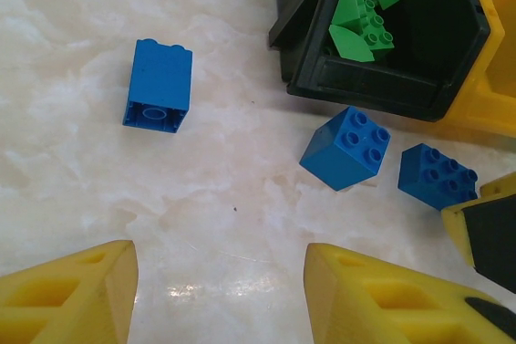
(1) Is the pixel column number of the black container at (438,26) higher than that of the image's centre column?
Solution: yes
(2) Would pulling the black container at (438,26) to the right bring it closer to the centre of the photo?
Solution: no
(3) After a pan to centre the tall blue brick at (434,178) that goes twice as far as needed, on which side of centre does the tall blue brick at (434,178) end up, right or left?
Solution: left
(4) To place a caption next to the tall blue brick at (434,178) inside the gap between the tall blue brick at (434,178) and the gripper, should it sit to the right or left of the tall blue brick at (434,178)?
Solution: left
